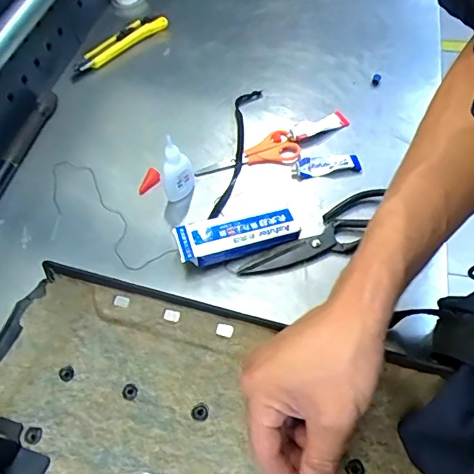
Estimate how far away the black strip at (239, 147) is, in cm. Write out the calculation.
Edges: (250, 93), (215, 217)
Real span parallel to the image plane ≈ 15.8 cm
Span in the image = √((250 − 215)² + (217 − 93)²) = 129 px
Focal length ≈ 480 px
Distance from the camera = focal length × real span / span in the image = 480 × 15.8 / 129 = 58.8 cm
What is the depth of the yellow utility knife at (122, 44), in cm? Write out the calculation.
Edges: (75, 70), (165, 16)
Real span parallel to the image plane ≈ 16.3 cm
Span in the image = √((165 − 75)² + (70 − 16)²) = 105 px
Distance from the camera = focal length × real span / span in the image = 480 × 16.3 / 105 = 74.5 cm
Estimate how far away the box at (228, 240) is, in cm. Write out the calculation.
Edges: (178, 250), (298, 224)
Real span parallel to the image plane ≈ 12.7 cm
Span in the image = √((298 − 178)² + (250 − 224)²) = 123 px
Distance from the camera = focal length × real span / span in the image = 480 × 12.7 / 123 = 49.6 cm
